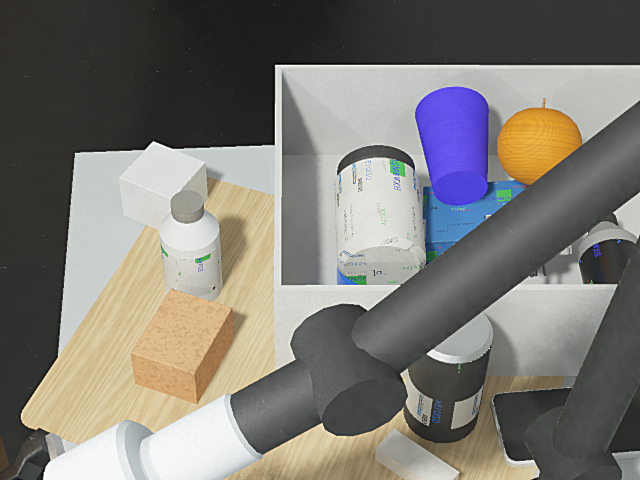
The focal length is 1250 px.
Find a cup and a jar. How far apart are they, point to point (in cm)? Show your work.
Cup: at (455, 143), depth ≈ 117.6 cm
Jar: at (378, 216), depth ≈ 111.5 cm
Gap across the image ≈ 10.3 cm
Depth gap = 117.6 − 111.5 = 6.1 cm
Total distance = √(gap across the image² + depth gap²) = √(10.3² + 6.1²) = 12.0 cm
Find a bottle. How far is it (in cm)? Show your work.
Location: (191, 247)
Edges: (161, 248), (219, 244)
Apparent size = √((219 − 161)² + (248 − 244)²) = 58 px
True size ≈ 5.3 cm
Depth = focal length × true size / apparent size = 1250 × 5.3 / 58 = 114.2 cm
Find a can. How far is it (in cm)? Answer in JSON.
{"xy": [449, 384], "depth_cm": 101.8}
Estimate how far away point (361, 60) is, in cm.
253.9
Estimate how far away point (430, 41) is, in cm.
258.6
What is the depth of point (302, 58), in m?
2.540
